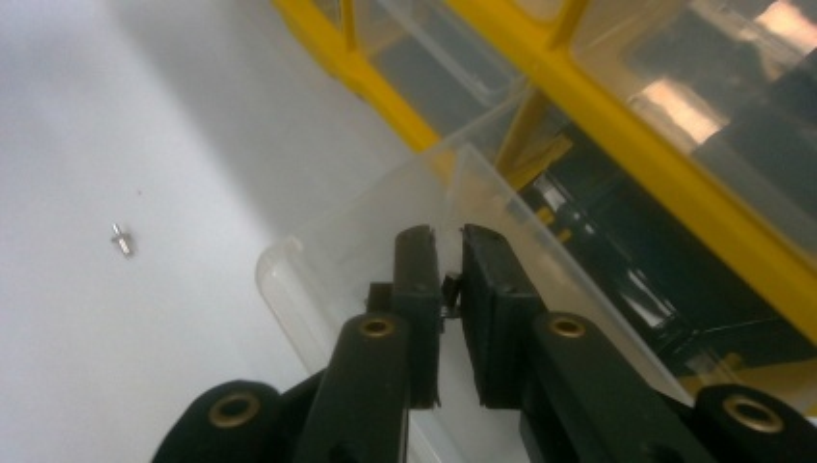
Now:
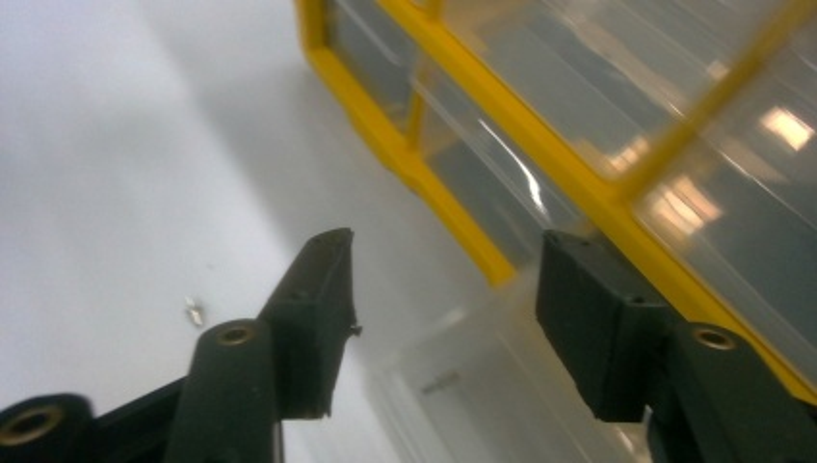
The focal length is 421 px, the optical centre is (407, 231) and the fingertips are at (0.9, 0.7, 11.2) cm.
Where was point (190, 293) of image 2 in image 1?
[118, 221]
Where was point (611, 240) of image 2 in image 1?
[552, 96]
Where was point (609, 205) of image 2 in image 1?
[546, 52]
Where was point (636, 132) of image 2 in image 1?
out of view
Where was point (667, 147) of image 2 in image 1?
out of view
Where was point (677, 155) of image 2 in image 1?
out of view
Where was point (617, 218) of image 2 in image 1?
[555, 67]
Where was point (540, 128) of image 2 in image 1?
out of view
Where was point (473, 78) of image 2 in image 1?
out of view
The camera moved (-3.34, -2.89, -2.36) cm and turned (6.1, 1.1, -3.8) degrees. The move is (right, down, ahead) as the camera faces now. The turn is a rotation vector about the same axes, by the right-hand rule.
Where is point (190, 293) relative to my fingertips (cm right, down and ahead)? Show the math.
Same point in image 1: (118, 221)
Lens distortion: small
Corrected for the turn = (118, 221) rotated by (-6.1, -1.1, 3.8) degrees = (106, 246)
Shift in x = 106 - 190 = -84 px
Pixels from centre = 106 - 407 = -301 px
Depth = (focal length * move right - pixels from centre * move ahead) / shift = (421 * (-3.34) - (-301) * (-2.36)) / (-84) = (-1406.14 - 710.36) / (-84) = -2116.5 / (-84) = 25.2 cm
Right of the camera = (x - centre x) * depth / focal length = (190 - 407) * 25.2 / 421 = -13.0 cm
Down from the camera = (y - centre y) * depth / focal length = (293 - 231) * 25.2 / 421 = 3.7 cm
Offset = (right, down, depth) - fingertips = (-13.0, 3.7, 25.2) - (0.9, 0.7, 11.2) = (-13.9, 3.0, 14.0) cm
Between the fingers? no
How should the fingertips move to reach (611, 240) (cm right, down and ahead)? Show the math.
Same point in image 1: (552, 96)
Lens distortion: small
Corrected for the turn = (552, 96) rotated by (-6.1, -1.1, 3.8) degrees = (546, 154)
Shift in y = 154 - 240 = -86 px
Pixels from centre = 154 - 231 = -77 px
Depth = (focal length * move down - pixels from centre * move ahead) / shift = (421 * (-2.89) - (-77) * (-2.36)) / (-86) = (-1216.69 - 181.72) / (-86) = -1398.41 / (-86) = 16.3 cm
Right of the camera = (x - centre x) * depth / focal length = (611 - 407) * 16.3 / 421 = 7.9 cm
Down from the camera = (y - centre y) * depth / focal length = (240 - 231) * 16.3 / 421 = 0.3 cm
Offset = (right, down, depth) - fingertips = (7.9, 0.3, 16.3) - (0.9, 0.7, 11.2) = (7.0, -0.4, 5.1) cm
Between the fingers? no
